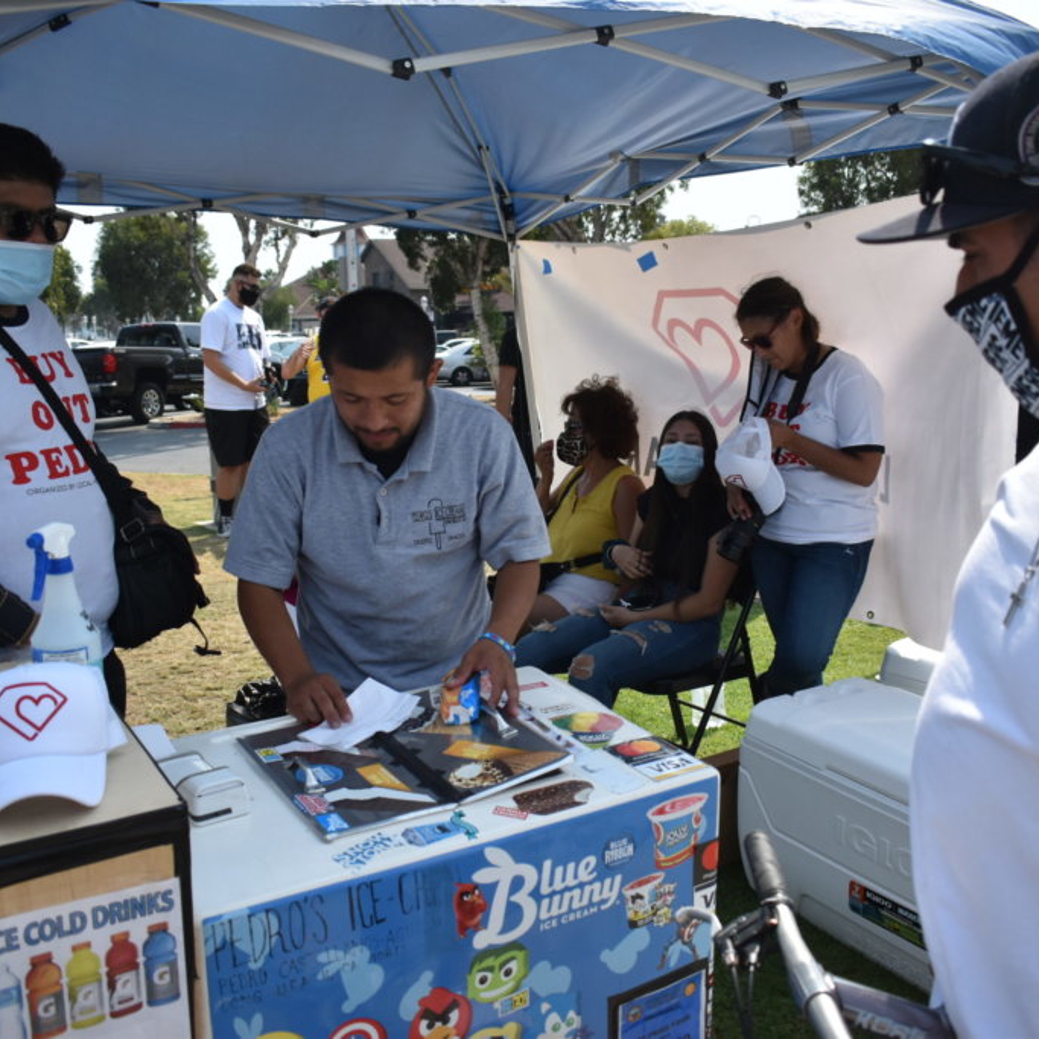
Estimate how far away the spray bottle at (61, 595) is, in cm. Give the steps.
Edges: (63, 523), (67, 662)
True size ≈ 21.2 cm
Size in pixels = √((67 − 63)² + (662 − 523)²) = 139 px
Focal length ≈ 990 px
Depth = focal length × true size / size in pixels = 990 × 21.2 / 139 = 151.0 cm
